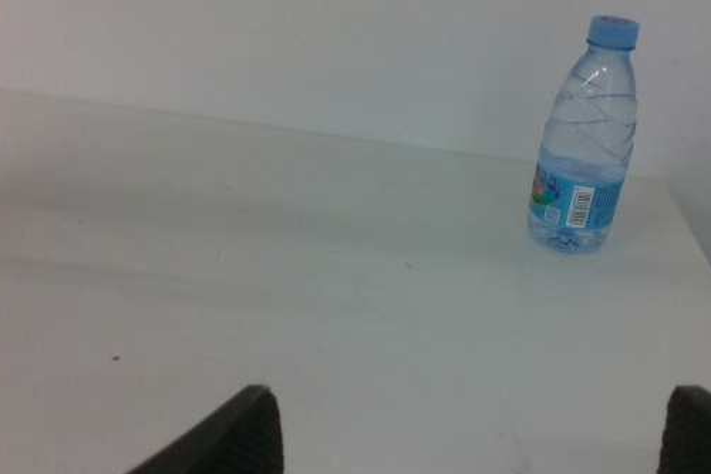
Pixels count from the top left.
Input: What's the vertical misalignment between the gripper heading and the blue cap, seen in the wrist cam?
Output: 6.2 cm up.
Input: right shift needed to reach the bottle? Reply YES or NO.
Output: YES.
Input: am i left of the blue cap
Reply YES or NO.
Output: YES.
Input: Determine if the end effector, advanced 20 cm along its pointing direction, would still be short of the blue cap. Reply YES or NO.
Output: YES.
